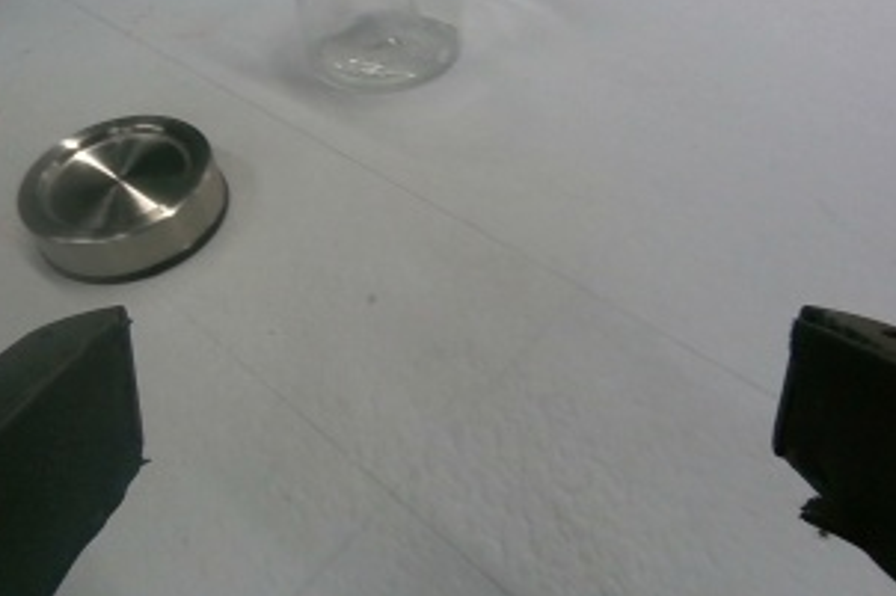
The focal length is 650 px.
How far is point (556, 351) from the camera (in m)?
0.197
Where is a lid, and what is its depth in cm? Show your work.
Pixel: (123, 194)
Endpoints: (40, 240), (212, 154)
Apparent size = sqrt((212 - 40)^2 + (240 - 154)^2) = 192 px
Physical size: about 6.5 cm
Distance = focal length * physical size / apparent size = 650 * 6.5 / 192 = 22.0 cm
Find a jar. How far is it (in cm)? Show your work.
Pixel: (375, 7)
Endpoints: (298, 13), (461, 13)
Apparent size = 461 - 298 = 163 px
Physical size: about 7.2 cm
Distance = focal length * physical size / apparent size = 650 * 7.2 / 163 = 28.7 cm
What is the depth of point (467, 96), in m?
0.284
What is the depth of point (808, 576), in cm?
15.3
